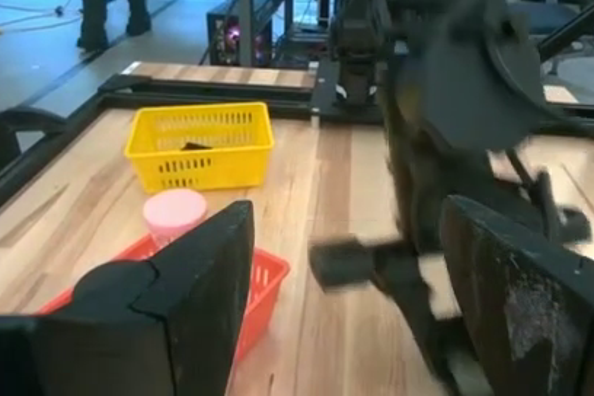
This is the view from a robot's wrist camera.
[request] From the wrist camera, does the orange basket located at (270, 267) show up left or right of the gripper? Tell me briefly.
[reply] Should be left.
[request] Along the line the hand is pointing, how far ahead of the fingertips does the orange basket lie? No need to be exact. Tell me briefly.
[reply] 0.20 metres.
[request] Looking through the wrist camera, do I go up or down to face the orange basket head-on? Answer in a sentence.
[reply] It's down.
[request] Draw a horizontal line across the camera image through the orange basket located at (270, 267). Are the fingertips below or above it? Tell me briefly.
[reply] The fingertips appear above the orange basket located at (270, 267) in the camera image.
